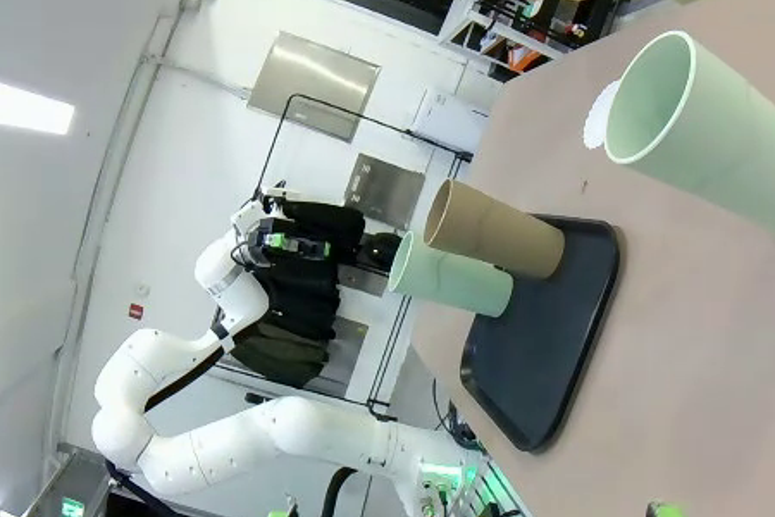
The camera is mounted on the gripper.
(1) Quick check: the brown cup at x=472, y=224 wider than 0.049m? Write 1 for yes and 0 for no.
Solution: 1
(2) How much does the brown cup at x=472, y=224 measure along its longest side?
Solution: Roughly 0.169m at its longest.
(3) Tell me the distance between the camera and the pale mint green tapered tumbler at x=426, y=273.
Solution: It's 0.809m away.
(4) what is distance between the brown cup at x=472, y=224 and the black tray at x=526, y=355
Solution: roughly 0.175m
